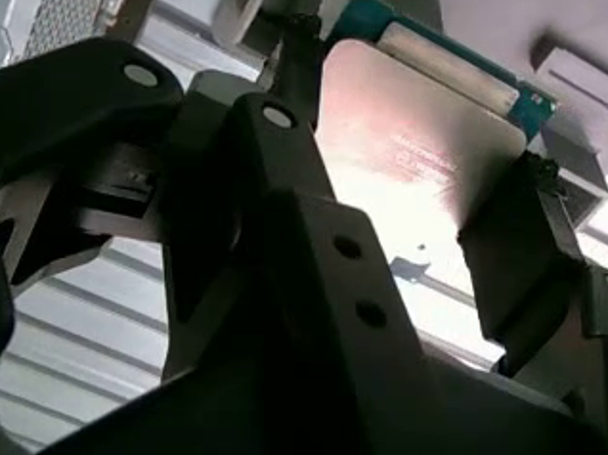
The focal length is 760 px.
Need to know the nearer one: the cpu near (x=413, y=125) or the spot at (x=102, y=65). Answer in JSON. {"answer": "spot at (x=102, y=65)"}
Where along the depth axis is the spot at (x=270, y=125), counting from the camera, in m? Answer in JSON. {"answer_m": 0.108}
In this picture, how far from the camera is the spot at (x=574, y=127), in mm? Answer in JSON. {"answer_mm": 382}
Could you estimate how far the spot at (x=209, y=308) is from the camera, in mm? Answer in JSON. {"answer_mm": 98}
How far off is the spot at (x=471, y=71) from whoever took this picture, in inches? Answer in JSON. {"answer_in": 5.4}
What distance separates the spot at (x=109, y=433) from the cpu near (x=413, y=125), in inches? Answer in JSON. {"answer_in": 3.8}
